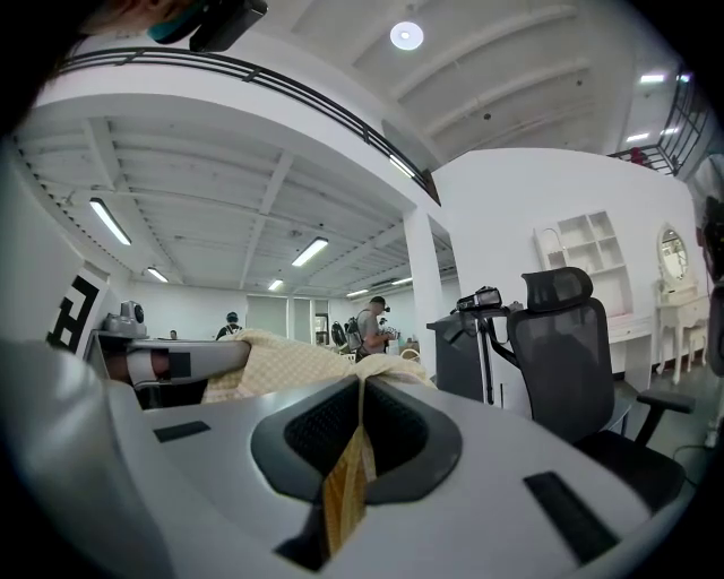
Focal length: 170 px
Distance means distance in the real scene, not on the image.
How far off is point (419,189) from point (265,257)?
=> around 10.2 feet
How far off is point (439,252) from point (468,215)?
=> around 5.2 feet
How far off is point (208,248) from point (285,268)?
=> around 5.9 feet
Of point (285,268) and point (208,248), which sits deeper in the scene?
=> point (285,268)
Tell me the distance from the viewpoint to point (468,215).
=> around 7.2 feet
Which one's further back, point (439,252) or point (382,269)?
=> point (382,269)
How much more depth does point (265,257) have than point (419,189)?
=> around 4.1 feet
